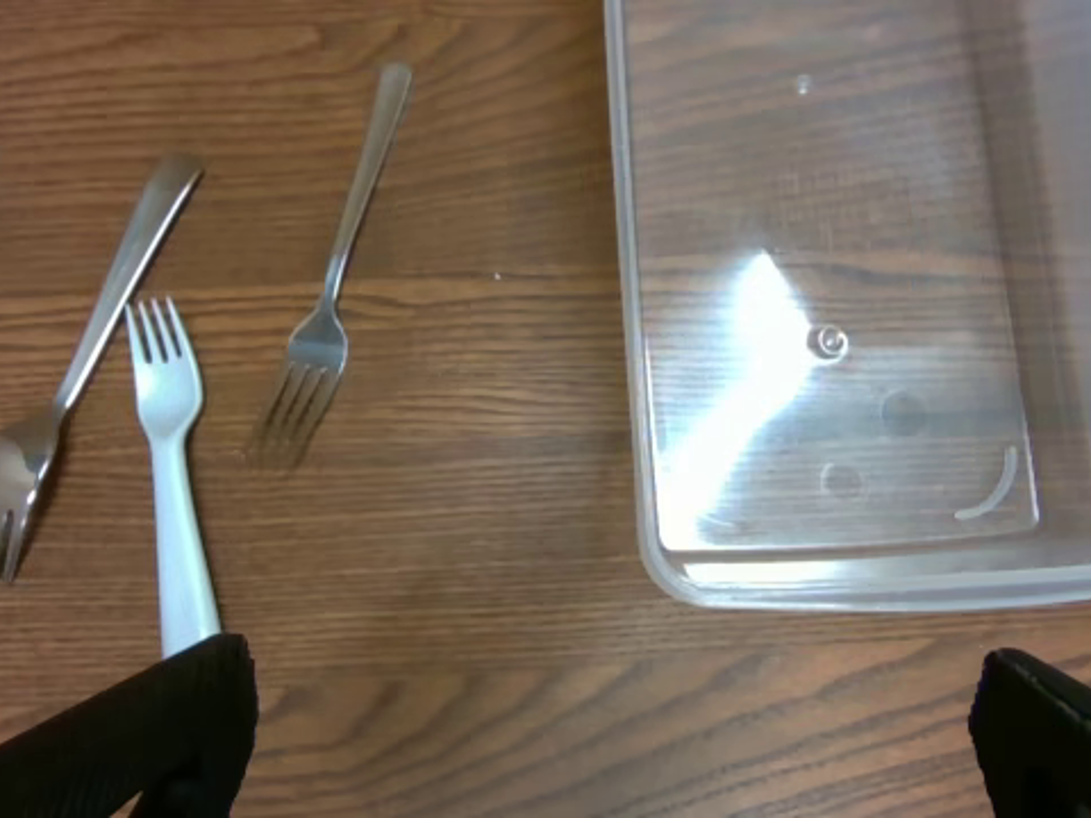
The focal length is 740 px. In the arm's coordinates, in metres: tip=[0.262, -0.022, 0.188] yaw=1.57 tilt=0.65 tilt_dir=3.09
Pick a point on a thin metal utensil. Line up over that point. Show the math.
Thin metal utensil: pixel (310, 373)
Going straight down, the gripper lands at: (591, 595)
Error right in the picture ≈ -0.115 m
Error up in the picture ≈ 0.085 m
Picture right, in the arm's axes = (cos(yaw), sin(yaw)) = (cos(1.57), sin(1.57)) = (0.001, 1.000)
Picture up, in the arm's axes = (-sin(yaw), cos(yaw)) = (-1.000, 0.001)
Move = error right · picture right + error up · picture up = -0.115 · (0.001, 1.000) + 0.085 · (-1.000, 0.001) = (-0.085, -0.115) m
Goal = tip + move = (0.262, -0.022) + (-0.085, -0.115) = (0.177, -0.137) m
Distance to move = √((-0.085)² + (-0.115)²) = 0.143 m
Lined up to begin with (within 0.02 m)? 0.143 ≥ 0.02, so no
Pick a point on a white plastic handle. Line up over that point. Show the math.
White plastic handle: pixel (189, 603)
Going straight down, the gripper lands at: (591, 595)
Error right in the picture ≈ -0.151 m
Error up in the picture ≈ -0.006 m
Picture right, in the arm's axes = (cos(yaw), sin(yaw)) = (cos(1.57), sin(1.57)) = (0.001, 1.000)
Picture up, in the arm's axes = (-sin(yaw), cos(yaw)) = (-1.000, 0.001)
Move = error right · picture right + error up · picture up = -0.151 · (0.001, 1.000) + (-0.006) · (-1.000, 0.001) = (0.006, -0.151) m
Goal = tip + move = (0.262, -0.022) + (0.006, -0.151) = (0.268, -0.173) m
Distance to move = √(0.006² + (-0.151)²) = 0.151 m
Lined up to begin with (within 0.02 m)? 0.151 ≥ 0.02, so no
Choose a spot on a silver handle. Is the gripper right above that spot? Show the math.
Silver handle: pixel (178, 171)
Going straight down, the gripper lands at: (591, 595)
Error right in the picture ≈ -0.178 m
Error up in the picture ≈ 0.171 m
Picture right, in the arm's axes = (cos(yaw), sin(yaw)) = (cos(1.57), sin(1.57)) = (0.001, 1.000)
Picture up, in the arm's axes = (-sin(yaw), cos(yaw)) = (-1.000, 0.001)
Move = error right · picture right + error up · picture up = -0.178 · (0.001, 1.000) + 0.171 · (-1.000, 0.001) = (-0.171, -0.178) m
Goal = tip + move = (0.262, -0.022) + (-0.171, -0.178) = (0.091, -0.200) m
Distance to move = √((-0.171)² + (-0.178)²) = 0.247 m
Lined up (within 0.02 m)? 0.247 ≥ 0.02, so no
